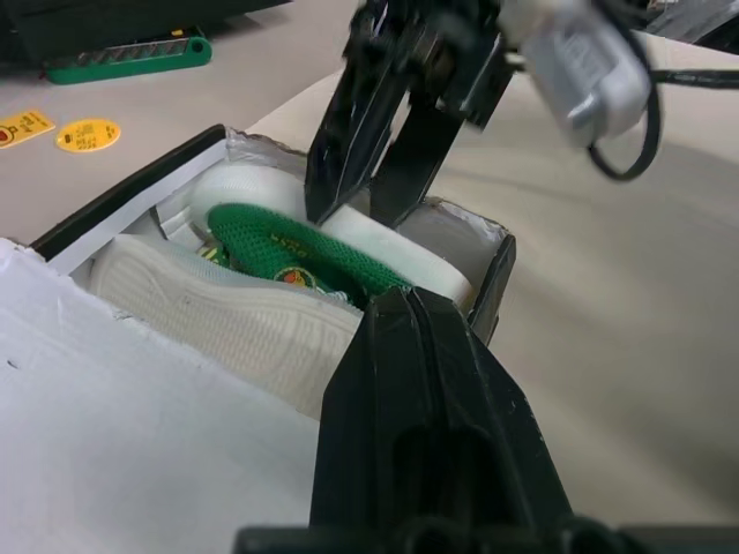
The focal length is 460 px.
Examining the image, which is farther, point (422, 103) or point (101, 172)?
point (101, 172)

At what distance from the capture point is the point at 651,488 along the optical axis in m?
0.20

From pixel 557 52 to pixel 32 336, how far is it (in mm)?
201

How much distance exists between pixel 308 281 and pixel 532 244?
6.11 inches

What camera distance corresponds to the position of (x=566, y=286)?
269 mm

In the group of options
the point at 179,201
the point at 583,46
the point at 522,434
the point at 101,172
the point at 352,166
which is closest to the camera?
the point at 522,434

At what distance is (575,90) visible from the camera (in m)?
0.14

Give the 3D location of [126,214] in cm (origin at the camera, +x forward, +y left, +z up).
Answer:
(21.5, 11.5, 3.2)

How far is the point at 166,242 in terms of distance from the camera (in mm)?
210

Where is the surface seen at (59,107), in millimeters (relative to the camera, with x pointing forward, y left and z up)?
(356, 244, 138)

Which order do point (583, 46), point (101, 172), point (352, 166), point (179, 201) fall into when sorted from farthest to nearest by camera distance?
1. point (101, 172)
2. point (179, 201)
3. point (352, 166)
4. point (583, 46)

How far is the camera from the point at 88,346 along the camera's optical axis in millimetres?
153

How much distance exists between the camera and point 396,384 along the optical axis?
64mm

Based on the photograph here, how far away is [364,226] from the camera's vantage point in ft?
0.68

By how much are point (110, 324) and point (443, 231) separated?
14.1 centimetres

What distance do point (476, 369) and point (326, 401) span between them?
24 millimetres

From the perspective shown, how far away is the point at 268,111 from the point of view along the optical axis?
1.233 ft

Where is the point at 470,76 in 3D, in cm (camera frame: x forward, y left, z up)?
(16.4, -3.8, 7.5)

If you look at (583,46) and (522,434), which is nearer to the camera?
(522,434)

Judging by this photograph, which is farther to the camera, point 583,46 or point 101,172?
point 101,172

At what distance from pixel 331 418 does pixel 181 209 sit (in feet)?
0.67

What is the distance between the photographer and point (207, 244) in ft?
0.79
